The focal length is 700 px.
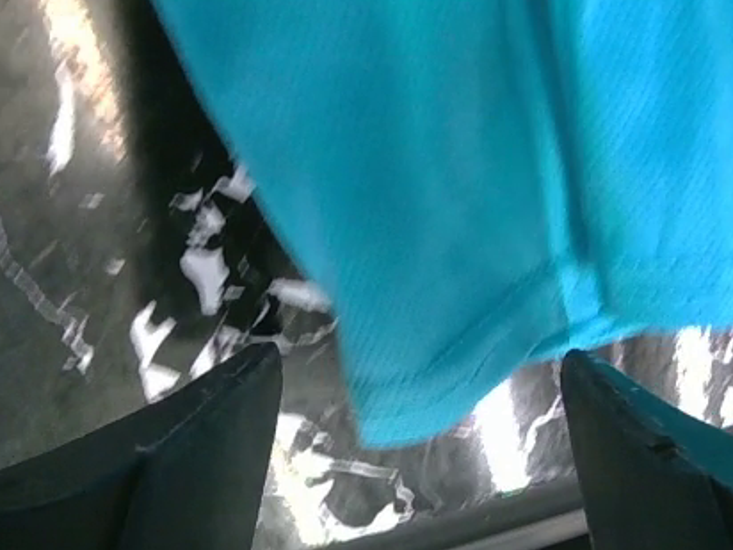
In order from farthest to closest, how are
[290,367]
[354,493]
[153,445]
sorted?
1. [354,493]
2. [290,367]
3. [153,445]

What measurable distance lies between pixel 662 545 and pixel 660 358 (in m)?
0.095

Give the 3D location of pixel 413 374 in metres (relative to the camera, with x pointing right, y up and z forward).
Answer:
(0.010, -0.020, 0.140)

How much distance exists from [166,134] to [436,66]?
0.168 feet

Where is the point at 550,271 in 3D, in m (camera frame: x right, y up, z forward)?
(0.037, 0.001, 0.138)

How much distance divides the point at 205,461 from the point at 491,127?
7.3 centimetres

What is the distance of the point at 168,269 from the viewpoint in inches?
5.64

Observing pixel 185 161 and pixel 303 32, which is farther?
pixel 185 161

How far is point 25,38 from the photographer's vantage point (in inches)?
4.70

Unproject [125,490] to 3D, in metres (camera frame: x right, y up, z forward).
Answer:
(-0.026, -0.024, 0.078)

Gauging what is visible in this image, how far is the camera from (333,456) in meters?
0.174

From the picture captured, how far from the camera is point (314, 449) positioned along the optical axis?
17.2 centimetres

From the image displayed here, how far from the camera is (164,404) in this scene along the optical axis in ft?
0.355

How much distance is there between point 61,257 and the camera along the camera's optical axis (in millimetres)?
139

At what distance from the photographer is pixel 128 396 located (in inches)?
6.20

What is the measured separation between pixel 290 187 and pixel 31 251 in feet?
0.177

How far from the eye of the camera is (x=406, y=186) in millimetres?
123

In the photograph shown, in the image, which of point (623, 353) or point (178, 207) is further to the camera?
point (623, 353)

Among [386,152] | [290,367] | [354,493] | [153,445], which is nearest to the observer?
[153,445]

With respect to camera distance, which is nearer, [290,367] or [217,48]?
[217,48]

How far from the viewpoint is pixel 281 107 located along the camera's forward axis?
0.115 meters

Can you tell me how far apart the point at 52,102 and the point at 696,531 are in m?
0.119

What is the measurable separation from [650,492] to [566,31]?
2.81 inches
